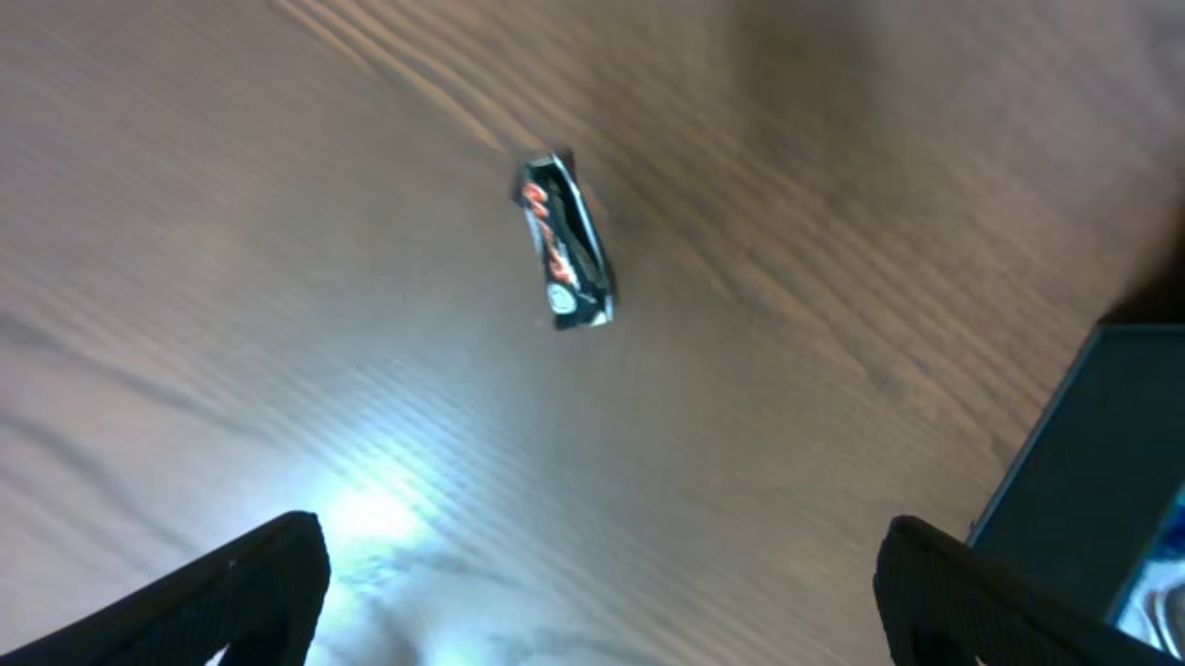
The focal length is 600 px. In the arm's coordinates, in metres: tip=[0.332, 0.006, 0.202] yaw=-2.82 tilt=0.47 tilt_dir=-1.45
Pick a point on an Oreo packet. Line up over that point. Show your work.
Oreo packet: at (545, 193)
Spot straight below the gripper: (552, 401)
Offset right in the image ≈ -0.005 m
Offset up in the image ≈ 0.096 m
Image right, in the arm's axes = (cos(yaw), sin(yaw)) = (cos(-2.82), sin(-2.82)) = (-0.949, -0.316)
Image up, in the arm's axes = (-sin(yaw), cos(yaw)) = (0.316, -0.949)
Move = offset right × image right + offset up × image up = -0.005 × (-0.949, -0.316) + 0.096 × (0.316, -0.949) = (0.035, -0.090) m
Target = tip + move = (0.332, 0.006) + (0.035, -0.090) = (0.367, -0.084) m
Length of the move = √(0.035² + (-0.090)²) = 0.097 m
Lined up to begin with (within 0.02 m)? 0.097 ≥ 0.02, so no
